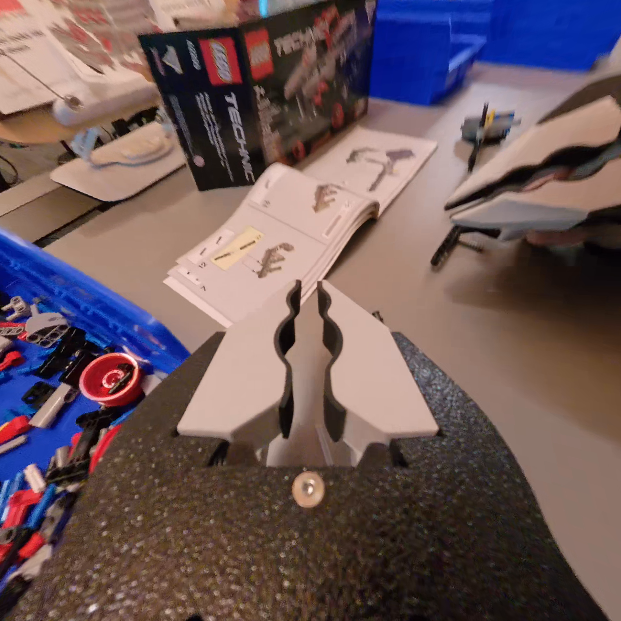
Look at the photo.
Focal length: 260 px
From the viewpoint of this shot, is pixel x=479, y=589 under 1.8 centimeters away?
no
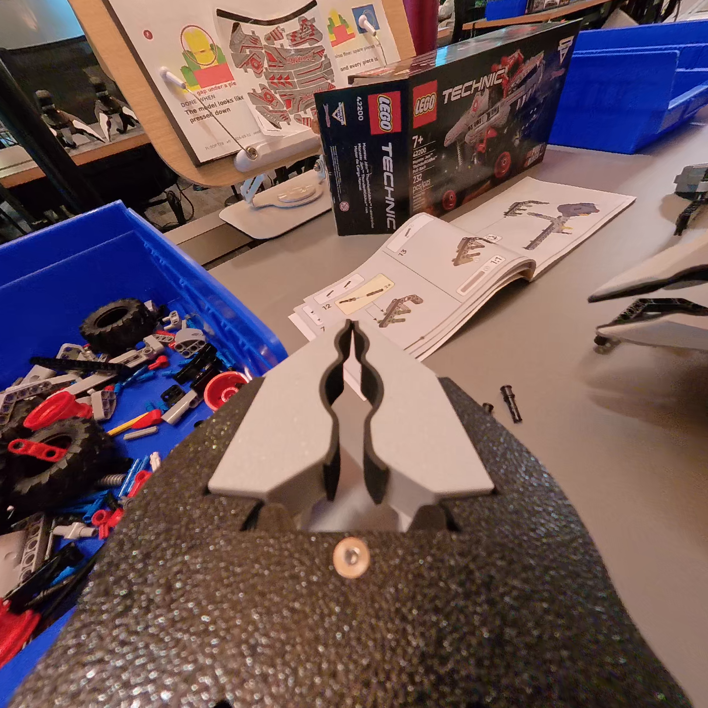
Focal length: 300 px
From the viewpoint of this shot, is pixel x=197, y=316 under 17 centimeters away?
no
